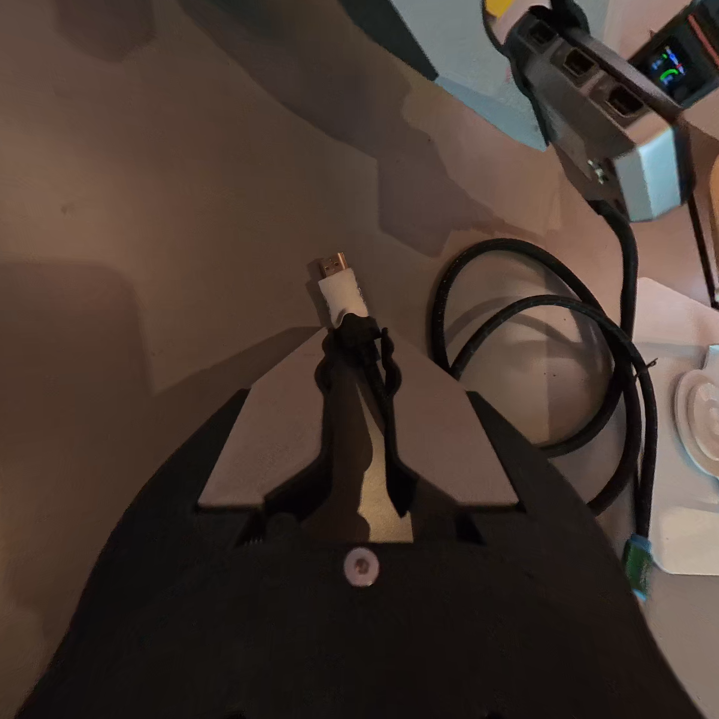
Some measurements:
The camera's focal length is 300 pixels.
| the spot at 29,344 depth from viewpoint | 0.11 metres |
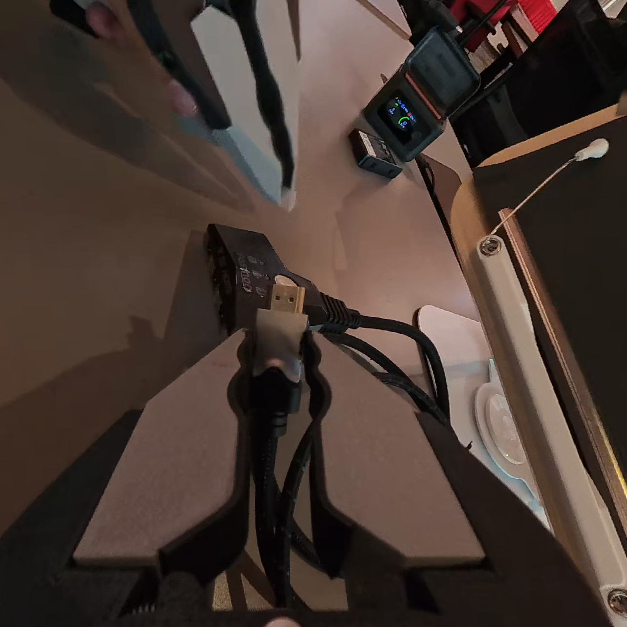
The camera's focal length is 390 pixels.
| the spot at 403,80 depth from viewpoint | 0.44 metres |
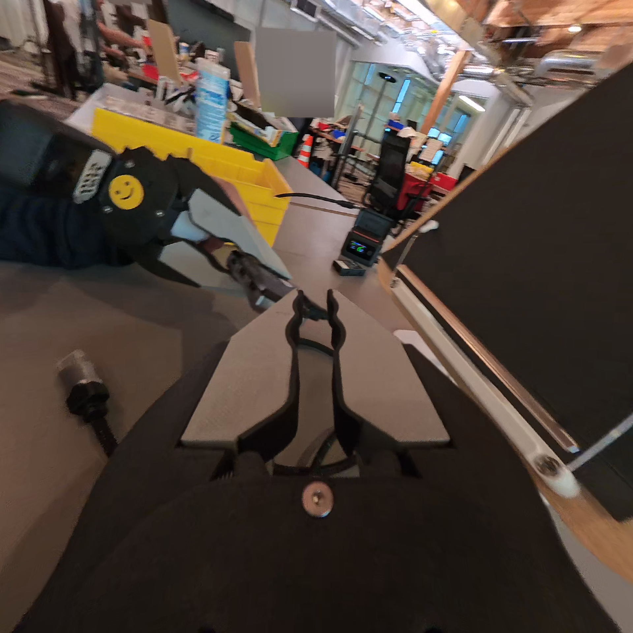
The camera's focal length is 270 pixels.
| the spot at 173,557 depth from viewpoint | 0.04 metres |
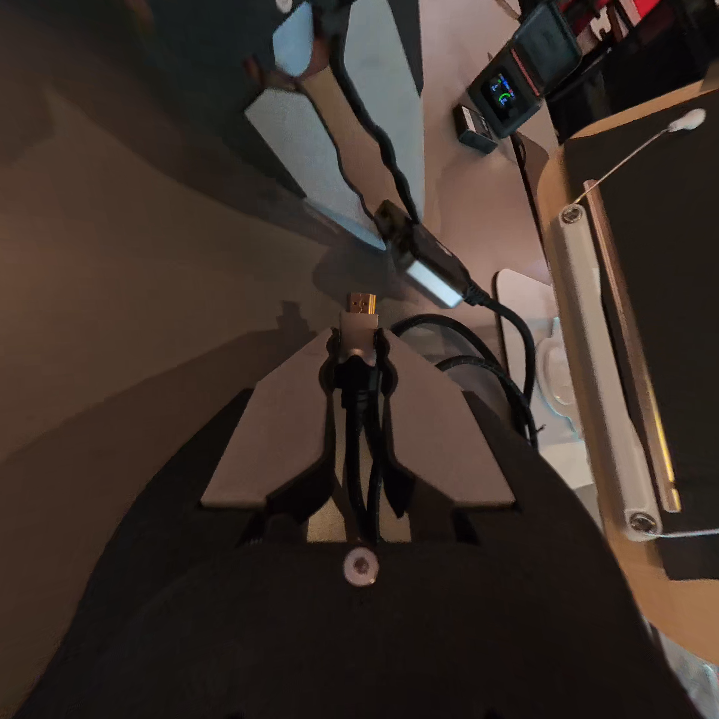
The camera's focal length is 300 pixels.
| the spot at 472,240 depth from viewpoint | 0.30 metres |
